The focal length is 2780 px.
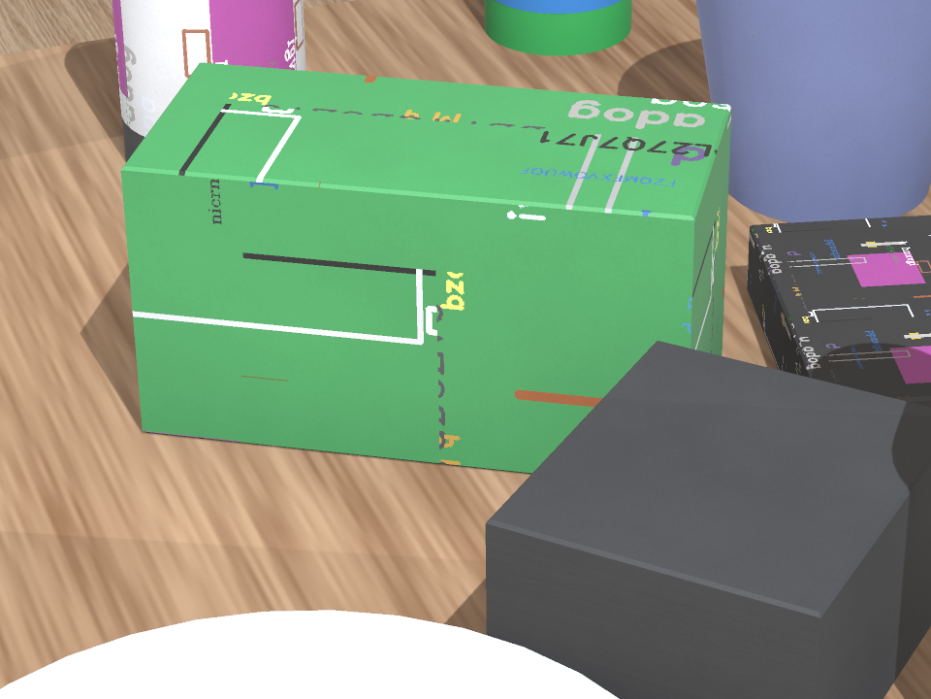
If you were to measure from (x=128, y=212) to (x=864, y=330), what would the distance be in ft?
0.62

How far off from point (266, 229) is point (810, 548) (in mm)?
172

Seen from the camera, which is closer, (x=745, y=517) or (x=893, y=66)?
(x=745, y=517)

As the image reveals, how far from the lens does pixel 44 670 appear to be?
0.59 meters

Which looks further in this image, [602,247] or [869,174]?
[869,174]

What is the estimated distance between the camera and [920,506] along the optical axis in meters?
0.60

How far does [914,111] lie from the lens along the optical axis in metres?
0.79

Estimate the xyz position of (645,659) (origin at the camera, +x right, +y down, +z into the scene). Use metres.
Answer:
(0.038, 0.065, 0.581)

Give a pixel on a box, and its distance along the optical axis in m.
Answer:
(414, 259), 0.671 m

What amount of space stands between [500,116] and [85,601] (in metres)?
0.16

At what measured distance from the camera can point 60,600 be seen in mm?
650

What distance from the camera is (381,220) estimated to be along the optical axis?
26.28 inches

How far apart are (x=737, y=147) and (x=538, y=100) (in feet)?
0.39

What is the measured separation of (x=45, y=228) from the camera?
0.81 metres

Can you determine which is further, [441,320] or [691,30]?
[691,30]

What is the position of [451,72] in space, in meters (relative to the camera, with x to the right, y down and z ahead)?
(-0.005, -0.090, 0.907)

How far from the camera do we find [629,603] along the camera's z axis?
576mm

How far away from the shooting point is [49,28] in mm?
2929
